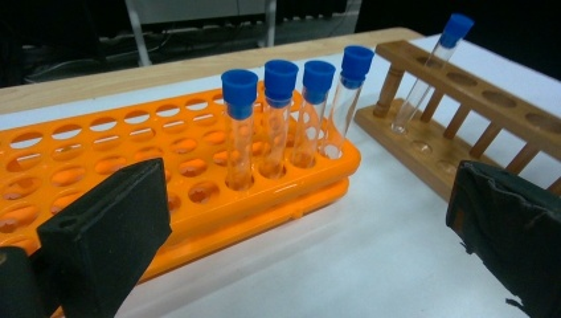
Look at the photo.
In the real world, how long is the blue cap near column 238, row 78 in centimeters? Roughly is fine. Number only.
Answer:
2
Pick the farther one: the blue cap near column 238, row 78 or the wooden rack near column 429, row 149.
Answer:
wooden rack
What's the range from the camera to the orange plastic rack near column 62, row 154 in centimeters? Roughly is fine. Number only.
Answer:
18
